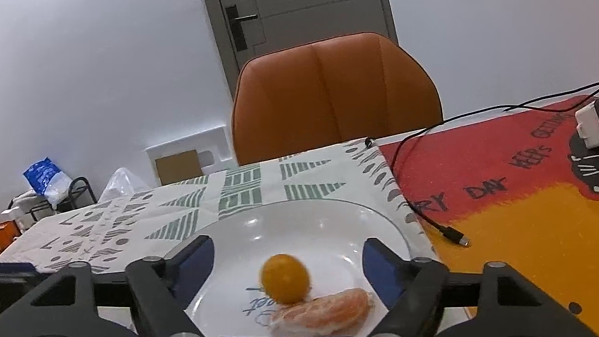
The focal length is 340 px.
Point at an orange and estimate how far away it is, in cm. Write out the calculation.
Pixel: (285, 277)
Edge pixels: (261, 285), (308, 273)
Apparent size = √((308 - 261)² + (285 - 273)²) = 49 px
True size ≈ 3.6 cm
Depth = focal length × true size / apparent size = 340 × 3.6 / 49 = 25.0 cm
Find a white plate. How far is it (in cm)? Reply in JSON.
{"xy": [326, 233], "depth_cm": 29.7}
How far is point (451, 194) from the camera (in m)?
0.341
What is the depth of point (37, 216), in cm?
177.9
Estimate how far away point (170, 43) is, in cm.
162.6
